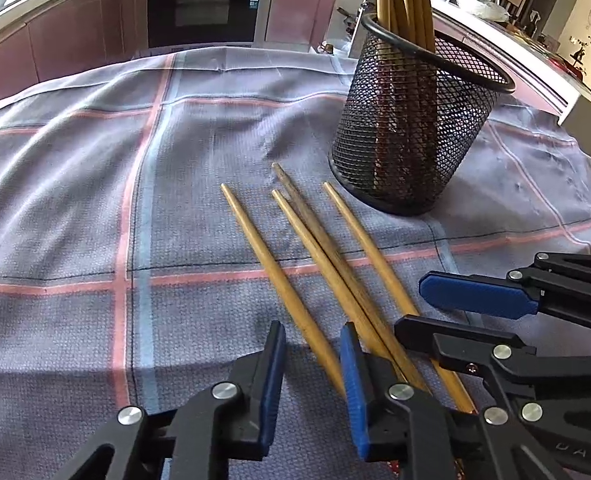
Which of the two, the oven at (201, 4) or the cloth at (53, 209), is further from the camera?
Options: the oven | the cloth
Answer: the oven
what depth is the spot at pixel (294, 350) at
Options: 2.9 inches | 4.9 inches
Answer: 4.9 inches
How far is the spot at pixel (511, 214) from where the picture was taken?
Options: 12.7 inches | 5.1 inches | 20.1 inches | 8.1 inches
Answer: 8.1 inches
How far does the camera sit from the spot at pixel (237, 369)?
Options: 0.8 inches | 3.6 inches | 1.7 inches | 0.4 inches
Answer: 3.6 inches
Find the distance between the spot at pixel (98, 147) and the camera.
Options: 6.9 inches | 13.0 inches
Answer: 6.9 inches
I'd like the distance from the camera to the spot at pixel (301, 133).
Options: 2.5 inches | 5.5 inches | 8.3 inches | 3.7 inches
Answer: 8.3 inches
Tell me the distance between the camera and the spot at pixel (321, 198).
Options: 7.0 inches | 2.7 inches | 4.4 inches | 1.7 inches
Answer: 7.0 inches
What is the distance between the camera and the spot at pixel (143, 7)?
Options: 132.5 inches | 86.7 inches | 37.0 inches | 56.7 inches
Answer: 56.7 inches
